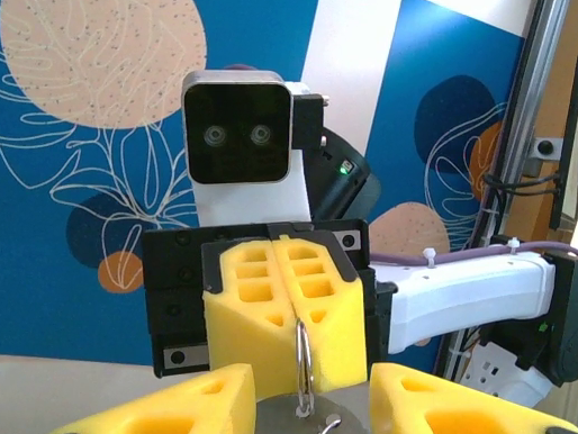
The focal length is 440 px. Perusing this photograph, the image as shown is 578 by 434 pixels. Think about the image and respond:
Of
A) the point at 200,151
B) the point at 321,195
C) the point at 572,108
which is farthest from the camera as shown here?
the point at 572,108

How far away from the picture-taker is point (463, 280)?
0.345 meters

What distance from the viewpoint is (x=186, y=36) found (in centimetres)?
58.2

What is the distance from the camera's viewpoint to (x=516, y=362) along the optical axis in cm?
40.3

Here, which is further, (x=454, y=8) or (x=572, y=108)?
(x=454, y=8)

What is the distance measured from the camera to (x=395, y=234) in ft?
2.333

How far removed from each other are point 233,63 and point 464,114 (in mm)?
377

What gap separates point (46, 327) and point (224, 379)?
61.5cm

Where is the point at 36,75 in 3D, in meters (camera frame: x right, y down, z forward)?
(-0.307, -0.172, 0.547)

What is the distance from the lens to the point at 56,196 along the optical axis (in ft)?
1.889

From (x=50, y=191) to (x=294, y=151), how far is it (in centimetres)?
48.7

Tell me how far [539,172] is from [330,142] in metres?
0.599

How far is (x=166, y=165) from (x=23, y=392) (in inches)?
14.36

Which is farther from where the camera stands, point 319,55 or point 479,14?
point 479,14

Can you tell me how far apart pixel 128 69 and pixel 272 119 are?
47.0cm

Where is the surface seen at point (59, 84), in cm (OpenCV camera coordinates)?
(-28.4, -16.3, 55.5)

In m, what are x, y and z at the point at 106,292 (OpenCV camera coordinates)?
(-0.250, 0.104, 0.612)

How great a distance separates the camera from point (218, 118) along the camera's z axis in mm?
168

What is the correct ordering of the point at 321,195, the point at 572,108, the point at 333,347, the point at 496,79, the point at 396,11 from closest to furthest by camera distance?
the point at 333,347 < the point at 321,195 < the point at 572,108 < the point at 396,11 < the point at 496,79

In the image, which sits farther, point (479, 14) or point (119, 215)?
point (479, 14)

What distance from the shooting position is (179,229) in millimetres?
180

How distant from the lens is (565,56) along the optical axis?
790 millimetres

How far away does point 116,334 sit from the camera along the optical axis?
624 mm
